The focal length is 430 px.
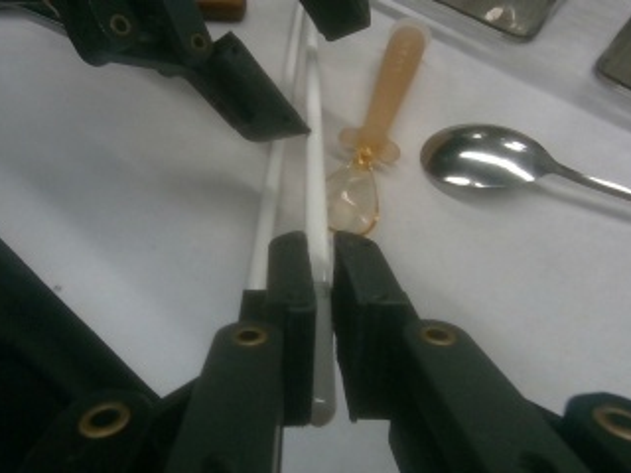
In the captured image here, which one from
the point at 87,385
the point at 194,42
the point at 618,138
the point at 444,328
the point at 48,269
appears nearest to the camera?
the point at 444,328

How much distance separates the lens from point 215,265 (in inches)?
6.59

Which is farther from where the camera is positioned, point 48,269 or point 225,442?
point 48,269

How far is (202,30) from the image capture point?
122 millimetres

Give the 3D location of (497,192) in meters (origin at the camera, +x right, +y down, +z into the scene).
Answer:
(0.078, -0.019, 0.192)

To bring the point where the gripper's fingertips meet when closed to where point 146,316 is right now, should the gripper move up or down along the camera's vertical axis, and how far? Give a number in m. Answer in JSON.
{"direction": "down", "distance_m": 0.023}

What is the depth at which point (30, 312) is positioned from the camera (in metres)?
0.198

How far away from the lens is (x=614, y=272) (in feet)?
0.579

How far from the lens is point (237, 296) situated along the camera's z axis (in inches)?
6.38

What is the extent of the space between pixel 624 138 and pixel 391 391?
0.655 ft

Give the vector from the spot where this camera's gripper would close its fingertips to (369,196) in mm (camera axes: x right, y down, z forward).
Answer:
(22, -23, 66)

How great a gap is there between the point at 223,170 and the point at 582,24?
215 mm

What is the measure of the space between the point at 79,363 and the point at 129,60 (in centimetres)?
14.1

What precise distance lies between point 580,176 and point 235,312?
0.495 feet

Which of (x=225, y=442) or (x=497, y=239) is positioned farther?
(x=497, y=239)

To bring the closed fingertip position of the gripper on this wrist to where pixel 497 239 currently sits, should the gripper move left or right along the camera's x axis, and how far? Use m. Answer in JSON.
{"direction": "right", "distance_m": 0.074}

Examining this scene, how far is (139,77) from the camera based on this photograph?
0.694 ft

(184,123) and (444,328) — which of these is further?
(184,123)

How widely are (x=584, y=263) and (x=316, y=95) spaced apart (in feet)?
0.420

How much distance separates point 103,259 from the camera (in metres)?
0.165

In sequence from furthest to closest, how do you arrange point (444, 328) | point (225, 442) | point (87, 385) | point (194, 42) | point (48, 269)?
point (87, 385), point (48, 269), point (194, 42), point (444, 328), point (225, 442)

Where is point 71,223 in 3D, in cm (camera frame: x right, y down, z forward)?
(-10.2, -0.5, 17.2)

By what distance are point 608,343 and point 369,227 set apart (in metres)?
0.095

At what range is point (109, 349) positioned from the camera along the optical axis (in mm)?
152

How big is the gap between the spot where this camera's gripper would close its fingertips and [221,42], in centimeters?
7.1

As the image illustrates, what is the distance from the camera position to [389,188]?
0.621ft

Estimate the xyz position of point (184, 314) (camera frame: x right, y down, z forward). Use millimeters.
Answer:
(-49, 29, 157)
